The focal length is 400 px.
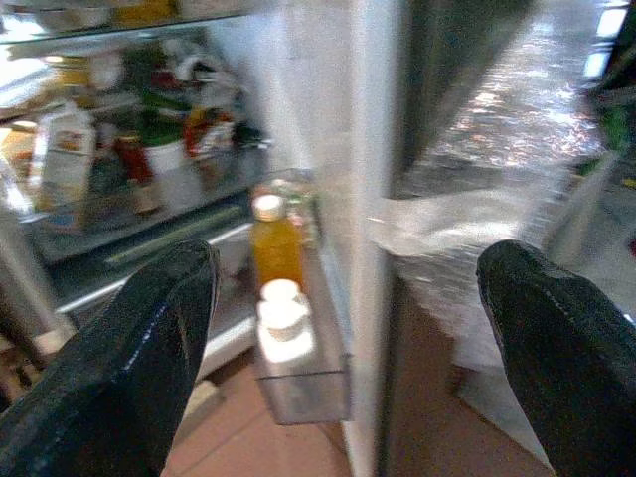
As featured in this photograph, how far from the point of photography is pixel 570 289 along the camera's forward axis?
0.07 metres

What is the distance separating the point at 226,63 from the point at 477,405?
927 millimetres

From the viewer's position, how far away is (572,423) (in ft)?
0.22

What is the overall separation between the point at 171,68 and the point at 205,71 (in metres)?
0.09

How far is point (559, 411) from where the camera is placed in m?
0.07

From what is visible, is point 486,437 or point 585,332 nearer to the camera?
point 585,332

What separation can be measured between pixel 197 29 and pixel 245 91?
0.546 feet

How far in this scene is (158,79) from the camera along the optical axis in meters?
0.87

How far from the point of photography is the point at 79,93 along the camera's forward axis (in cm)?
73.1

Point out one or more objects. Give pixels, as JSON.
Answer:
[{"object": "white-capped container", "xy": [283, 324]}]

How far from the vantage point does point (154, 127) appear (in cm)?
78.9

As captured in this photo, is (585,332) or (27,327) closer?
(585,332)

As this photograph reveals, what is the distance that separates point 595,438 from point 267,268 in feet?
1.47

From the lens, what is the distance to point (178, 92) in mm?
856

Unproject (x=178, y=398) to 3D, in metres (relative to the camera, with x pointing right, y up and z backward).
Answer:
(-0.026, -0.031, -0.076)

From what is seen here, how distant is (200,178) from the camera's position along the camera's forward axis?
0.85 metres

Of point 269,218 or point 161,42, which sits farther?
point 161,42

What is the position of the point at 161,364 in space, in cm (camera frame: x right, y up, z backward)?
(-2.6, -2.2, -6.8)
